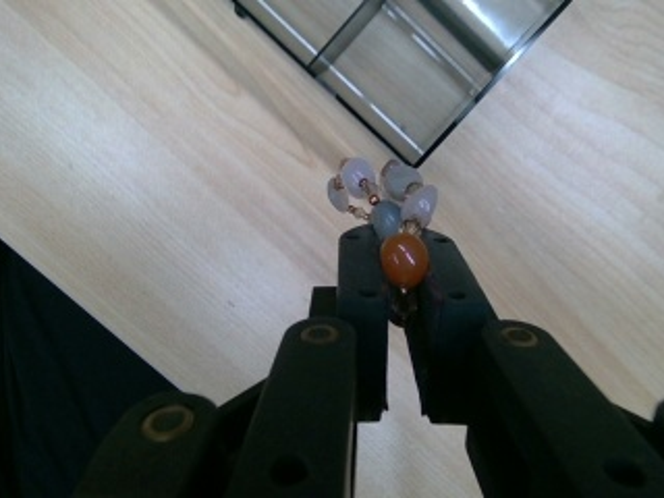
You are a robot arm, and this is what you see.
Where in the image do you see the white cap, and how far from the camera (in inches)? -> I can't find the white cap in this picture.
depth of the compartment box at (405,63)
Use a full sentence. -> The camera sees the compartment box at (405,63) at a depth of 8.3 inches.
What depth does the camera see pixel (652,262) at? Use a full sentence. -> The depth of pixel (652,262) is 8.6 inches.
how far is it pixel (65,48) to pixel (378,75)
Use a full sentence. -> Pixel (378,75) lies at a distance from pixel (65,48) of about 5.9 inches.
